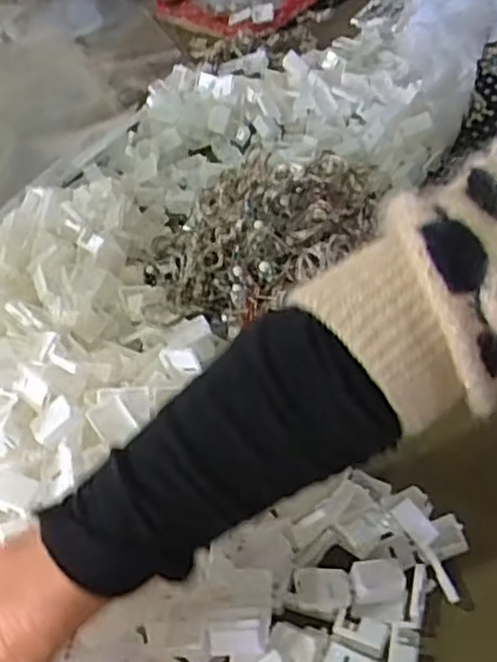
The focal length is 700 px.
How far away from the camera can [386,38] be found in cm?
78.2

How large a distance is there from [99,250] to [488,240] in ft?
0.99

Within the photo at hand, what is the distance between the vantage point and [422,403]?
274 mm

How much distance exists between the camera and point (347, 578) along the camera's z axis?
0.35 meters

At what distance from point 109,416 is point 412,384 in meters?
0.18

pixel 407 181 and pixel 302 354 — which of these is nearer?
pixel 302 354

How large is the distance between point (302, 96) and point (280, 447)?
50.3cm

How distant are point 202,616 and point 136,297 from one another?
0.23 m

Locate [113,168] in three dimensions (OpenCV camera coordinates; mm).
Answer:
(-120, -145, 655)

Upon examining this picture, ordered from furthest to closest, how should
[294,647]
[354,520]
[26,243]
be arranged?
[26,243] > [354,520] > [294,647]

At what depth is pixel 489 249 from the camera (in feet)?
0.81

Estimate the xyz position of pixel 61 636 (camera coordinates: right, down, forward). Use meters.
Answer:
(-0.068, 0.112, 0.262)

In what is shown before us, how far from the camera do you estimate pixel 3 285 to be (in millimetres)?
476

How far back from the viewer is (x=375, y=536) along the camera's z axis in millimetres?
363

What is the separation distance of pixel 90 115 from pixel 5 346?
1.471 feet

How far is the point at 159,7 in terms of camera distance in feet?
3.04

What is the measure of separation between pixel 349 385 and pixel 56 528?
12.2cm

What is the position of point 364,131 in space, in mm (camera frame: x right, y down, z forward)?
(105, -179, 635)

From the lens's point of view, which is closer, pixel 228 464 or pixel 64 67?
pixel 228 464

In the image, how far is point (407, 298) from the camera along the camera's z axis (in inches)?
10.10

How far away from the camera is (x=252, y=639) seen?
314 millimetres

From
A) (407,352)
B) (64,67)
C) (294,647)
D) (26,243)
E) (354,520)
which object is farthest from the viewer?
(64,67)

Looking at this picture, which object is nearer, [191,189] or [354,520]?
[354,520]
